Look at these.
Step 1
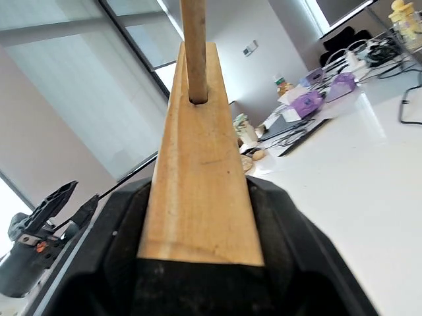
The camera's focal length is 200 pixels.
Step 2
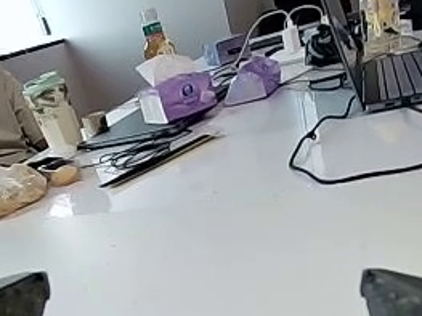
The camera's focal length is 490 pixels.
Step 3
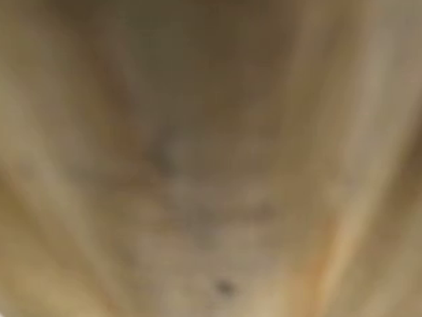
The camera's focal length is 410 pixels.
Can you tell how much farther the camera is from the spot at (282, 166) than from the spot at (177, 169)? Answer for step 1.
It's 19.7 in deeper.
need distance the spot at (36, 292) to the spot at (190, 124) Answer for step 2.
Approximately 33.4 in.
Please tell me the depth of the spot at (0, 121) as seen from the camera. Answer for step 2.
Close to 55.5 in.
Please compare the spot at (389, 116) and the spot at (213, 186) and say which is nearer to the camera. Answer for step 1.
Pretty sure it's the spot at (213, 186).
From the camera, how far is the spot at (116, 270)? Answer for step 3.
1.9 in, roughly.
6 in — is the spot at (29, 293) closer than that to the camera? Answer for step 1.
no
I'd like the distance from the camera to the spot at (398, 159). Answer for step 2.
Approximately 20.3 in.
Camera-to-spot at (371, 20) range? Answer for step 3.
Roughly 1.5 in from the viewpoint.
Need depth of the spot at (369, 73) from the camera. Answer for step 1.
It's about 32.4 in away.
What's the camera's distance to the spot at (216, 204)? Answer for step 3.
Around 1.7 in.
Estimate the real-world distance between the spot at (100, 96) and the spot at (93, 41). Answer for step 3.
I get 0.2 in.
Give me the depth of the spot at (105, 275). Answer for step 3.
Maybe 1.9 in.
